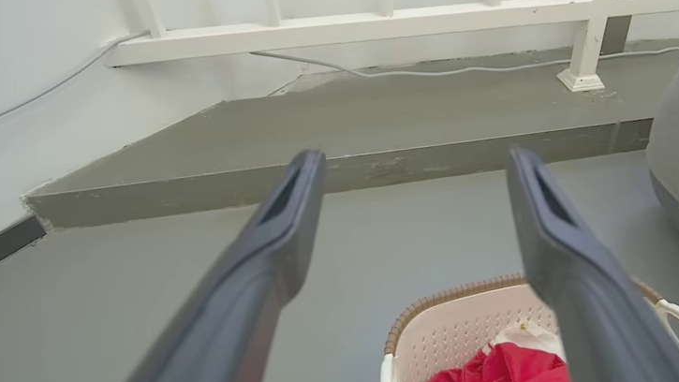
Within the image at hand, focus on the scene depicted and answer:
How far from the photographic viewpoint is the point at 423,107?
88.5cm

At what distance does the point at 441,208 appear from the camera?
766 mm

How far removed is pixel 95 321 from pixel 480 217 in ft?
1.921

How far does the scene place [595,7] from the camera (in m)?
0.765

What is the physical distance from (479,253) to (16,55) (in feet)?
2.437

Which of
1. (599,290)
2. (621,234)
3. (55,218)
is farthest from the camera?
(55,218)

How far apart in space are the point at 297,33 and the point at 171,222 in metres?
0.390

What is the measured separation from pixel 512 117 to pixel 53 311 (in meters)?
0.802

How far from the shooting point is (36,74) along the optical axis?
0.728 metres

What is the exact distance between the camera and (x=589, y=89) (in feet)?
2.842

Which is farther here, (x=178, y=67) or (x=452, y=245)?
(x=178, y=67)

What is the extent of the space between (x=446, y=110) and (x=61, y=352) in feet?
2.324

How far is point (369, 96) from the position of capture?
0.939 meters

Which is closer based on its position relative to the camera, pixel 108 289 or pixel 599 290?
pixel 599 290

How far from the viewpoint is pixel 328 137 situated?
845 mm

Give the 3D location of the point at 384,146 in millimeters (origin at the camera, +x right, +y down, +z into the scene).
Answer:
(79, -79, 800)

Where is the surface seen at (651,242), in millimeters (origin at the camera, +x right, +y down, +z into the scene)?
(463, 80, 634)

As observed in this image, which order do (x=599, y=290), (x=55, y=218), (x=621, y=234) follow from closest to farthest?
(x=599, y=290)
(x=621, y=234)
(x=55, y=218)

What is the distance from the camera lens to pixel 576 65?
86.3 centimetres

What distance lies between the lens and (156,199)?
822 mm

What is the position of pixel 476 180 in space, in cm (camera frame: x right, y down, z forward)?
(24.7, -1.9, 80.5)

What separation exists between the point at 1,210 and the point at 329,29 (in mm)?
600
